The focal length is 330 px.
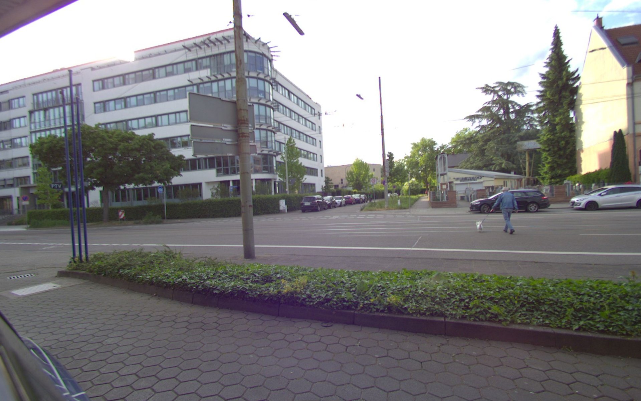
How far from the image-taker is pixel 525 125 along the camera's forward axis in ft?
236

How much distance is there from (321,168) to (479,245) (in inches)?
2503

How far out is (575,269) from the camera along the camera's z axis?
639cm

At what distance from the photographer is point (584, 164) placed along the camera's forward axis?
35.6 metres

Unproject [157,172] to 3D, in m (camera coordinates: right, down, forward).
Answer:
(-14.45, -2.41, 30.46)

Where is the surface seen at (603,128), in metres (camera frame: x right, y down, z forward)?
(26.62, -6.39, 30.76)

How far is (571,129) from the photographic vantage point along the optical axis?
3986 cm

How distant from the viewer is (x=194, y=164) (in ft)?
154

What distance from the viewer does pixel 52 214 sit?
1571 inches

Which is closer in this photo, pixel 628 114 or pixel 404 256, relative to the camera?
pixel 404 256

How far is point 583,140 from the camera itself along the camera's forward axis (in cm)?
3540

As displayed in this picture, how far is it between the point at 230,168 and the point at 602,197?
3545cm

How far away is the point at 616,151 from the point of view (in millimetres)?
26470

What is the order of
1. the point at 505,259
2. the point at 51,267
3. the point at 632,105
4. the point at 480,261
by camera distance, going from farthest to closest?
the point at 632,105 > the point at 51,267 > the point at 505,259 > the point at 480,261

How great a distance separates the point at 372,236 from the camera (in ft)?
43.8

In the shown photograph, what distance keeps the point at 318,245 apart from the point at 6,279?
8.65 m

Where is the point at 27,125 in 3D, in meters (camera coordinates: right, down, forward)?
(-45.55, -11.31, 52.59)

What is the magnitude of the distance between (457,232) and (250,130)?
8882 millimetres

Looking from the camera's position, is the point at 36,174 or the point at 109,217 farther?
the point at 36,174

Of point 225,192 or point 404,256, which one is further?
point 225,192

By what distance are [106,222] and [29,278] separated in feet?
91.9

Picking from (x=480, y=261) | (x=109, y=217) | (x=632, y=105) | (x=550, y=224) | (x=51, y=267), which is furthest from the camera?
(x=109, y=217)

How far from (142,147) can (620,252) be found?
32.7 m
